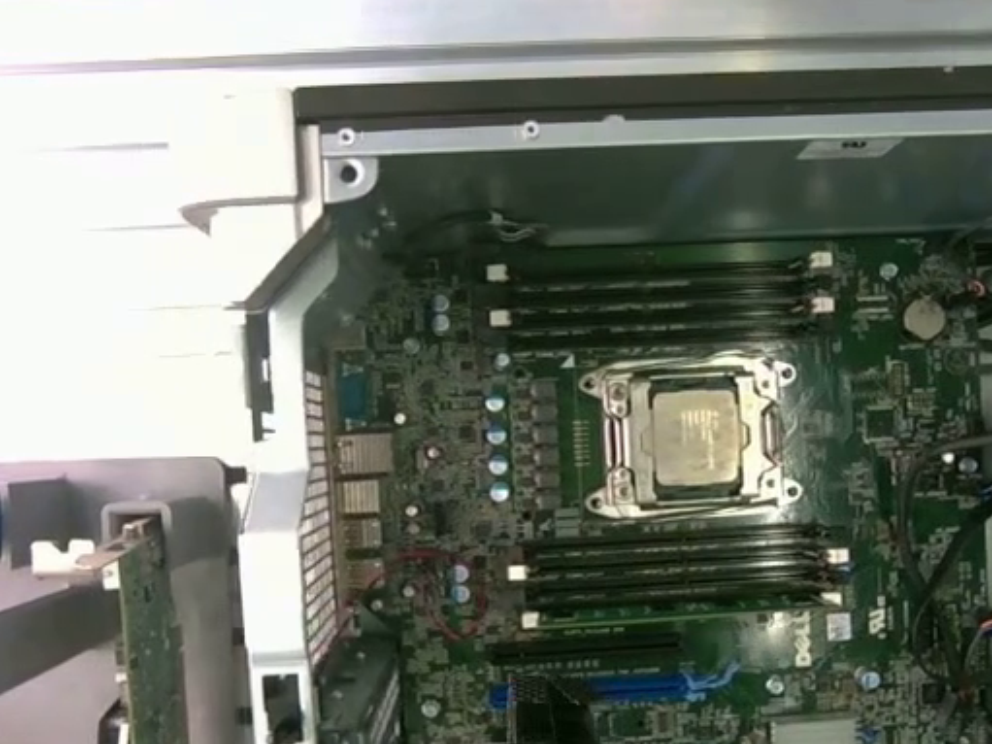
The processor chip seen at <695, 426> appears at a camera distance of 35 centimeters.
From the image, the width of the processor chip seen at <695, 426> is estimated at 4 centimeters.
